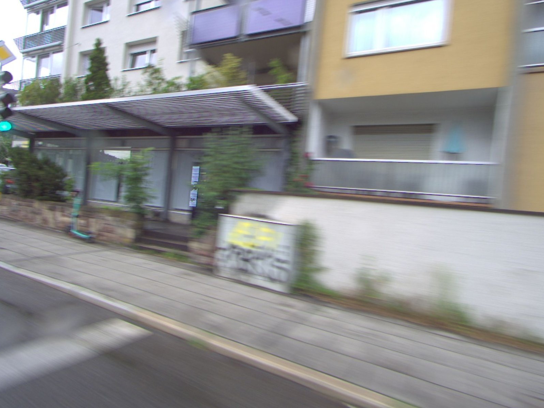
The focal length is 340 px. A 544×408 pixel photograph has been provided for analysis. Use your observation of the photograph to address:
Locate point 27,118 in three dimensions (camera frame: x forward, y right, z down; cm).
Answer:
(1133, -846, -286)

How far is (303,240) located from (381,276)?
55.1 inches

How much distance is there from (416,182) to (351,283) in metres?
3.94

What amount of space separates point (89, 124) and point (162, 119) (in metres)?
3.72

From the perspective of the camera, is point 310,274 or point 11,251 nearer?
point 310,274

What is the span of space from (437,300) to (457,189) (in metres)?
3.84

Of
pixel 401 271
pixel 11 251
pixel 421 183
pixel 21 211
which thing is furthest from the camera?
pixel 21 211

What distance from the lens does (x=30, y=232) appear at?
28.2ft

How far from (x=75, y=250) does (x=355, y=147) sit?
810 centimetres

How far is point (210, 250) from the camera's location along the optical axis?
6.96 meters

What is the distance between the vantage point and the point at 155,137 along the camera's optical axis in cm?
1210

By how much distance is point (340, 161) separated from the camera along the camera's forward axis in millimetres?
9319

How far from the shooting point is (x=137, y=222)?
812cm

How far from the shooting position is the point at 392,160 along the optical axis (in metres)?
8.65

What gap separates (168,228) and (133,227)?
50.2 inches

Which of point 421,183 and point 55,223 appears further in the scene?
point 55,223

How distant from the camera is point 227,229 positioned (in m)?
6.25

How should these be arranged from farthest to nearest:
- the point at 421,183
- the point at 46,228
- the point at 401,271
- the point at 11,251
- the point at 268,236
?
the point at 46,228
the point at 421,183
the point at 11,251
the point at 268,236
the point at 401,271

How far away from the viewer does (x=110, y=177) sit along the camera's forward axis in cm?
786

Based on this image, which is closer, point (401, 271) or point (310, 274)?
point (401, 271)

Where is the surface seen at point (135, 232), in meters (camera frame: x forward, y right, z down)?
(8.10, -3.36, 0.67)

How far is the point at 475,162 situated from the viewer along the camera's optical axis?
906cm

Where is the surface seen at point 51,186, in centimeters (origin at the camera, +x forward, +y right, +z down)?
(965, -652, -50)
